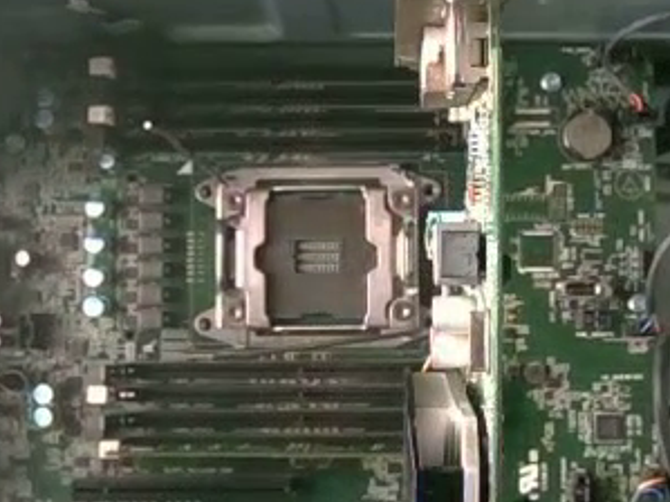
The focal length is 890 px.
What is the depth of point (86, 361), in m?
0.368
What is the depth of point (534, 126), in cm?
37.5
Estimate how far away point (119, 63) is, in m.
0.366
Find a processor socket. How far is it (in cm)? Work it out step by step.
Position in the image: (317, 243)
Endpoints: (315, 169), (315, 332)
Size in pixels = 332 - 169 = 163 px
True size ~ 6.9 cm
Distance from the camera = focal length * true size / size in pixels = 890 * 6.9 / 163 = 37.7 cm
